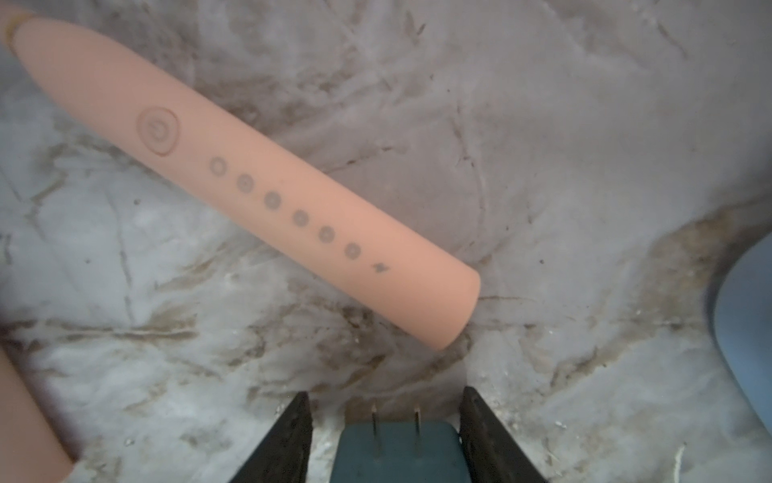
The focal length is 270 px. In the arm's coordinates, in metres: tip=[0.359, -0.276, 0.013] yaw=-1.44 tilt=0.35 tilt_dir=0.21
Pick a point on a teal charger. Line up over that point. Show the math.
Teal charger: pixel (397, 452)
Spot straight below the gripper: (381, 404)
Error right in the image ≈ 0.005 m
Error up in the image ≈ -0.005 m
Image right, in the arm's axes = (cos(yaw), sin(yaw)) = (cos(-1.44), sin(-1.44)) = (0.130, -0.991)
Image up, in the arm's axes = (-sin(yaw), cos(yaw)) = (0.991, 0.130)
Move = error right · image right + error up · image up = 0.005 · (0.130, -0.991) + (-0.005) · (0.991, 0.130) = (-0.004, -0.006) m
Goal = tip + move = (0.359, -0.276) + (-0.004, -0.006) = (0.355, -0.282) m
Length of the move = √((-0.004)² + (-0.006)²) = 0.007 m
Lined up to begin with (within 0.02 m)? 0.007 < 0.02, so yes
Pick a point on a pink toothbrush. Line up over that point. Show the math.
Pink toothbrush: pixel (250, 188)
Spot straight below the gripper: (381, 404)
Error right in the image ≈ -0.031 m
Error up in the image ≈ 0.069 m
Image right, in the arm's axes = (cos(yaw), sin(yaw)) = (cos(-1.44), sin(-1.44)) = (0.130, -0.991)
Image up, in the arm's axes = (-sin(yaw), cos(yaw)) = (0.991, 0.130)
Move = error right · image right + error up · image up = -0.031 · (0.130, -0.991) + 0.069 · (0.991, 0.130) = (0.064, 0.040) m
Goal = tip + move = (0.359, -0.276) + (0.064, 0.040) = (0.423, -0.236) m
Length of the move = √(0.064² + 0.040²) = 0.075 m
Lined up to begin with (within 0.02 m)? 0.075 ≥ 0.02, so no
